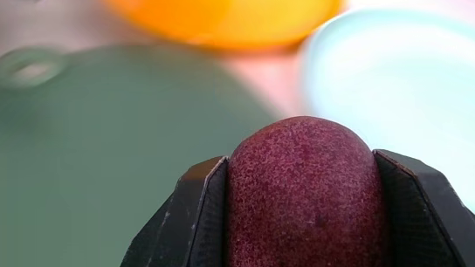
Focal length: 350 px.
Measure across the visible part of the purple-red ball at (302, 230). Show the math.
Physical size ≈ 4.0 cm
Opposite edges: (227, 226), (388, 236)
Size in the image = √((388 - 227)² + (236 - 226)²) = 161 px
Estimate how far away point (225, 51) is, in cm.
24.0
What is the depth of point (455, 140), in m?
0.220
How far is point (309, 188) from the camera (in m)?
0.083
